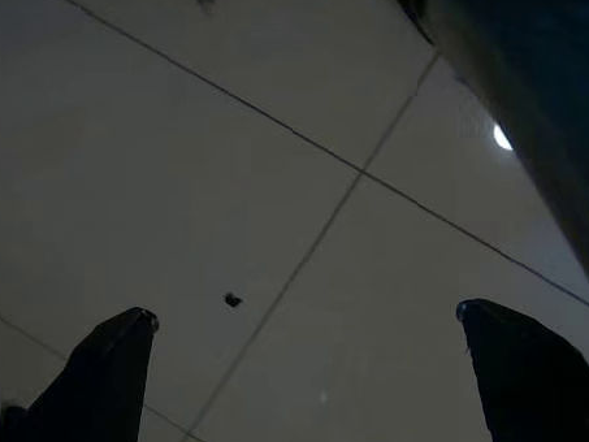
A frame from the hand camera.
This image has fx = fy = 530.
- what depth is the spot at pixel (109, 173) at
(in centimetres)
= 79.7
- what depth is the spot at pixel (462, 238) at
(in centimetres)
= 72.2
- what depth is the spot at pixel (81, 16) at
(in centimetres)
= 72.7
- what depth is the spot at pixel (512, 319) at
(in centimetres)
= 10.0
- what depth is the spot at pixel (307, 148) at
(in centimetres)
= 71.9
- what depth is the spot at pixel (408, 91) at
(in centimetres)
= 66.5
